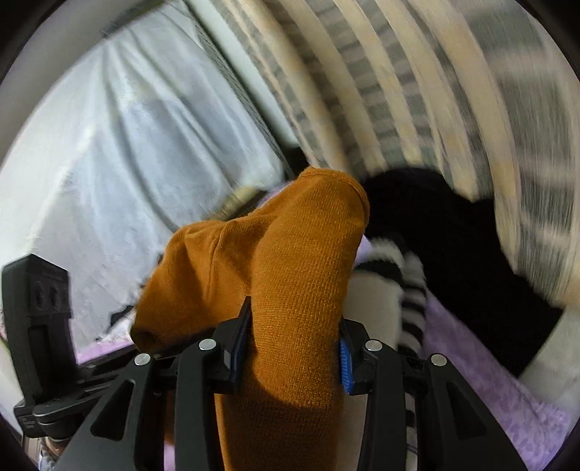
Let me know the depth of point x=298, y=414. 2.6in.
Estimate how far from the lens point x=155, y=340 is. 5.7in.
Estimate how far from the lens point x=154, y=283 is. 5.8in.
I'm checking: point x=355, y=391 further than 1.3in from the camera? Yes.
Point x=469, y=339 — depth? 6.2in.
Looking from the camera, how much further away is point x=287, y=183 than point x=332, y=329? 27.3in.
